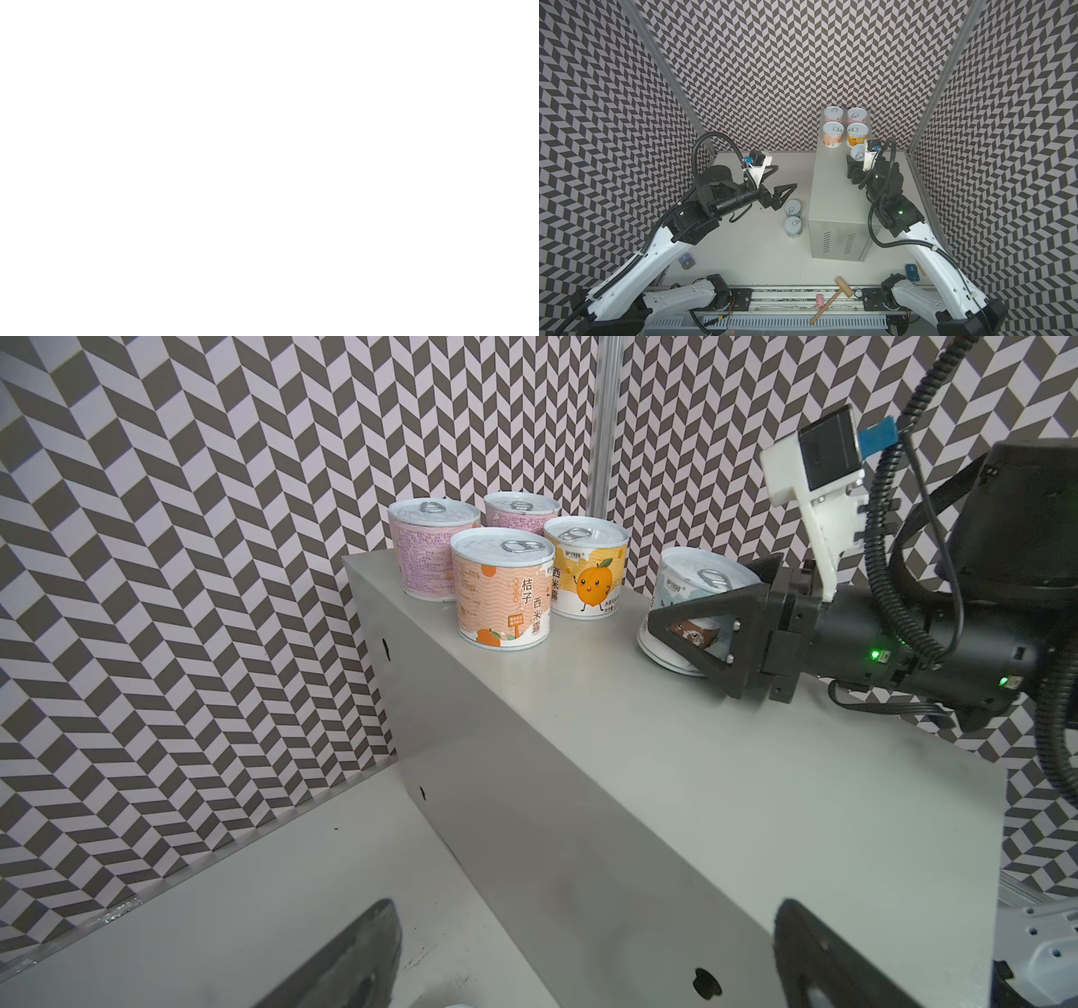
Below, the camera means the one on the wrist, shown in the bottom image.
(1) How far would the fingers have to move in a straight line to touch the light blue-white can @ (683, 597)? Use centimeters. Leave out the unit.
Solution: 21.1
